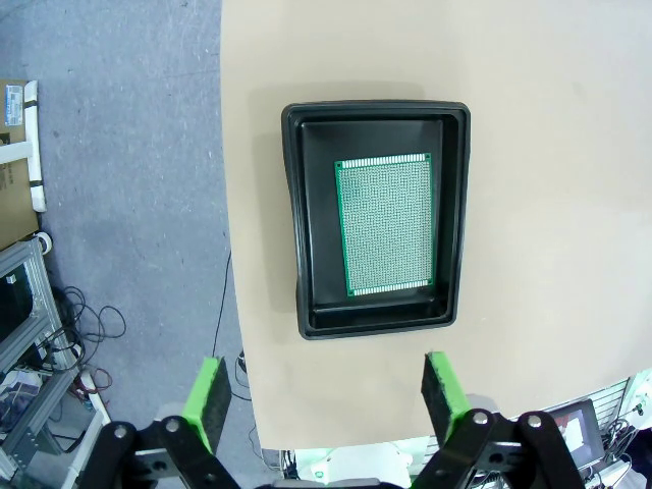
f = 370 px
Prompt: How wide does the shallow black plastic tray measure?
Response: 13.3 centimetres

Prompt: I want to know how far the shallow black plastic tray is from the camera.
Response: 27.2 centimetres

